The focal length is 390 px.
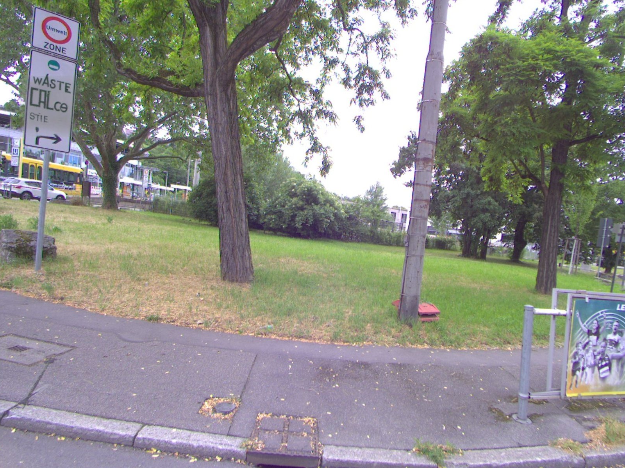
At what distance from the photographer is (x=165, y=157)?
2640cm

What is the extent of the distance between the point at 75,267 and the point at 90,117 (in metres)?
17.6

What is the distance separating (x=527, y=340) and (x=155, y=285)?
597cm

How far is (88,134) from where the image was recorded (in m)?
23.5

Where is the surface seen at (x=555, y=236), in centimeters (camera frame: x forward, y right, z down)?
(1051, 688, 6)

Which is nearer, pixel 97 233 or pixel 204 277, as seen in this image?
pixel 204 277

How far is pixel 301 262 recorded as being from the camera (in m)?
11.6

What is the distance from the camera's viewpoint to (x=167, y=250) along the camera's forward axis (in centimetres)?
1029

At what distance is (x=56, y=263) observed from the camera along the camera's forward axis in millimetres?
7101

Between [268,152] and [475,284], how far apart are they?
17387 mm

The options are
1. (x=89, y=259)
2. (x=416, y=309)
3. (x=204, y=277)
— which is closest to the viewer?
(x=416, y=309)

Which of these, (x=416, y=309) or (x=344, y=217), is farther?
(x=344, y=217)

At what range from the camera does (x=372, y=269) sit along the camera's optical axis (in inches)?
445

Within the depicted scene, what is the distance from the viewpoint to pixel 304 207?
79.0ft

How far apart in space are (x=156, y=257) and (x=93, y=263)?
5.71ft

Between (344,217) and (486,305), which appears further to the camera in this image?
(344,217)

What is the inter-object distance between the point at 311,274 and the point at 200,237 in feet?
25.1

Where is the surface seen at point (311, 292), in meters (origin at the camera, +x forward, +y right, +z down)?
(7.09, -0.01, 1.04)

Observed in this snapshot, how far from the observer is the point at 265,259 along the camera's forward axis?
36.7ft

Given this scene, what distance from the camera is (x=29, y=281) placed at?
601 cm

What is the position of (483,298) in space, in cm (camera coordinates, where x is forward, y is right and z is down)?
(849, 389, 140)

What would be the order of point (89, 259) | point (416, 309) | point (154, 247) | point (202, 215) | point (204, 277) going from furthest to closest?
point (202, 215), point (154, 247), point (89, 259), point (204, 277), point (416, 309)

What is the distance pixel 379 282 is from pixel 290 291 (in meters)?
2.91
